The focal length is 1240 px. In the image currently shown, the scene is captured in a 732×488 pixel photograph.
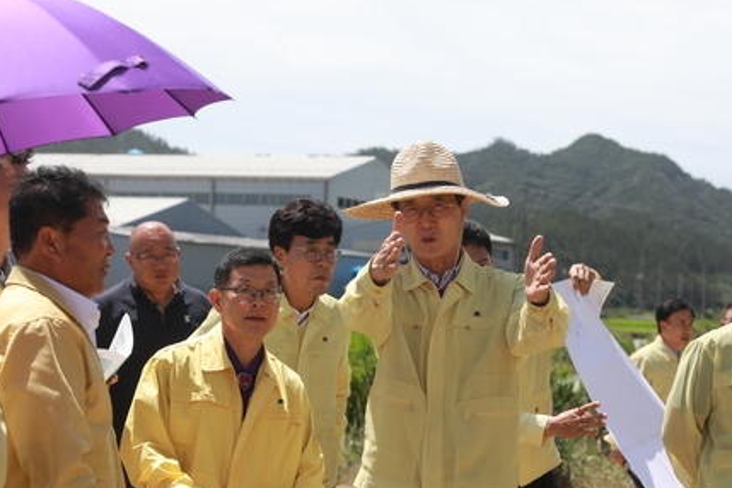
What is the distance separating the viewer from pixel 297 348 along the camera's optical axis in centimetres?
612

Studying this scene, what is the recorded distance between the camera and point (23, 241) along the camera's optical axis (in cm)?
390

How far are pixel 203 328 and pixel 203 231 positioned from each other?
4387cm

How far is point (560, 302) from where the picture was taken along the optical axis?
185 inches

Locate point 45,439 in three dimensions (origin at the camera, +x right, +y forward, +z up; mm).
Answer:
(-899, 3529, -548)

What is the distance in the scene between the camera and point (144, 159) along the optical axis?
205 feet

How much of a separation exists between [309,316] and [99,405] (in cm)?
249

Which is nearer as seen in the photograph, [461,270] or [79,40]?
[79,40]

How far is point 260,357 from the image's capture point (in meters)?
4.63

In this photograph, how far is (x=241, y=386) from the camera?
4.50m

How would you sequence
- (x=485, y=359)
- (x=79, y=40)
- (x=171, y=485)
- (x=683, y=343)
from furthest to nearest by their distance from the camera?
(x=683, y=343), (x=485, y=359), (x=171, y=485), (x=79, y=40)

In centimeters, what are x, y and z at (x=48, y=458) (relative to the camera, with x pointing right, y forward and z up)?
(-89, 353, -60)

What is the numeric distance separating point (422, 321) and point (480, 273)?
318 millimetres

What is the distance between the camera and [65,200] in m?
3.88

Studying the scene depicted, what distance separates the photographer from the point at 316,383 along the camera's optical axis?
20.2 ft

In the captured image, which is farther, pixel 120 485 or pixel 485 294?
pixel 485 294

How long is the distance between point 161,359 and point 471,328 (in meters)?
1.23

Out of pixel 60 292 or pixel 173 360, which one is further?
pixel 173 360

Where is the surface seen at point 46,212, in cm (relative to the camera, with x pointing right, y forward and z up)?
(-98, 387, 10)

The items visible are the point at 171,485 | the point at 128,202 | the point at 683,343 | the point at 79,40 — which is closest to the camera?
the point at 79,40

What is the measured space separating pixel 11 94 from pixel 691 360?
3003 mm

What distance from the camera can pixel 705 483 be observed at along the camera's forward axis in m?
4.83

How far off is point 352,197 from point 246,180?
16.7 ft
